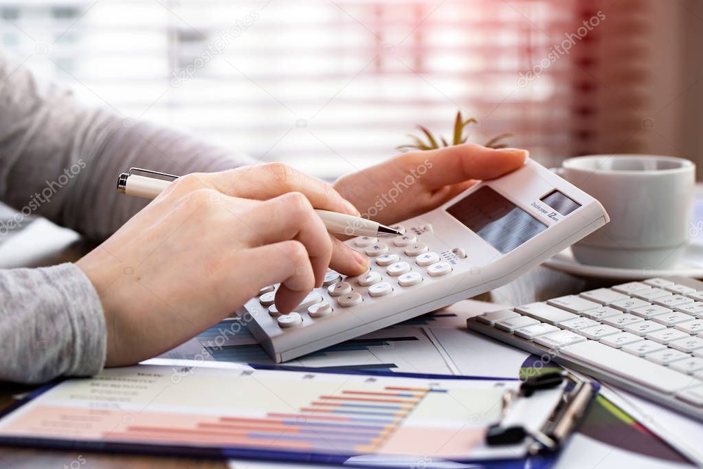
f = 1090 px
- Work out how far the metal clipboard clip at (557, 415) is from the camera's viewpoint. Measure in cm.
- approx. 42.8 cm
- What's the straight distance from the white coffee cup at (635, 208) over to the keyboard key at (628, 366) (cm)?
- approx. 16.6 cm
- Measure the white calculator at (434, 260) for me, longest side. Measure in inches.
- approx. 7.0 in
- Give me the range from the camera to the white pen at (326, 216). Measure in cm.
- approx. 53.7 cm
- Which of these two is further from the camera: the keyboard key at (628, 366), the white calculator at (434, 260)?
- the white calculator
